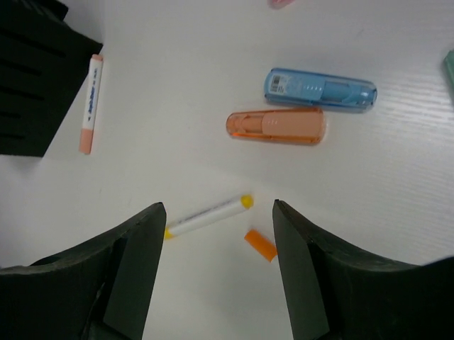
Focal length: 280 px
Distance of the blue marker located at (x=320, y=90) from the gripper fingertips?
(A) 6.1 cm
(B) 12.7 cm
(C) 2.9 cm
(B) 12.7 cm
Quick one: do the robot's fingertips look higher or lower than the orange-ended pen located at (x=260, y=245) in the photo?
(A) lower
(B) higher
(B) higher
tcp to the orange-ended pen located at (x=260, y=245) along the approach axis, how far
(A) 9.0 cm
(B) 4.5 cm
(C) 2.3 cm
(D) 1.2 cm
(C) 2.3 cm
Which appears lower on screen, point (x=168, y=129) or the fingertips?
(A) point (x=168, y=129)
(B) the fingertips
(B) the fingertips
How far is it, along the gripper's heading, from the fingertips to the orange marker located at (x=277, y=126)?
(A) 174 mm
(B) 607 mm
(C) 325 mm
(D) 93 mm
(D) 93 mm
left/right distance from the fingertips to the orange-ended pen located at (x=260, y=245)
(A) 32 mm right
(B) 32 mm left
(A) 32 mm right
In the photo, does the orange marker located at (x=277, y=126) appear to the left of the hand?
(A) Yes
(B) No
(B) No
